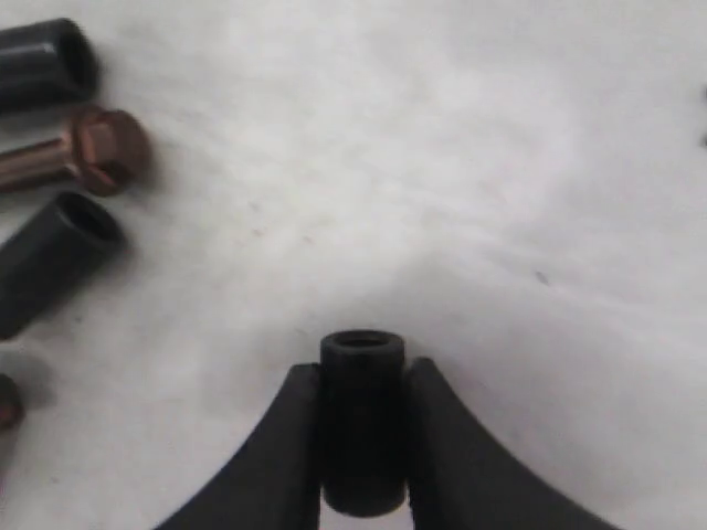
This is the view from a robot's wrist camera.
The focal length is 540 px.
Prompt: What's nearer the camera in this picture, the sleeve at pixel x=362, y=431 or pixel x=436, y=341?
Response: the sleeve at pixel x=362, y=431

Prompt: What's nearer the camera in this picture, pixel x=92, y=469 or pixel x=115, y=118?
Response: pixel x=115, y=118

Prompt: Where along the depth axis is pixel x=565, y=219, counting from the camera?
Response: around 12.3cm

